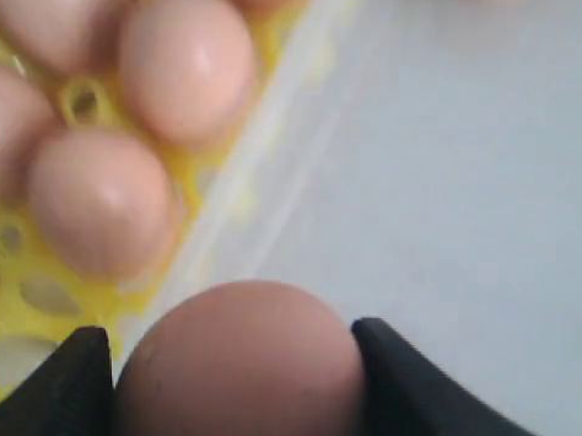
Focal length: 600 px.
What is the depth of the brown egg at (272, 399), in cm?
10.0
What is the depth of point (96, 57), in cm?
18.8
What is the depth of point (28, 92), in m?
0.182
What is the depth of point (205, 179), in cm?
19.4
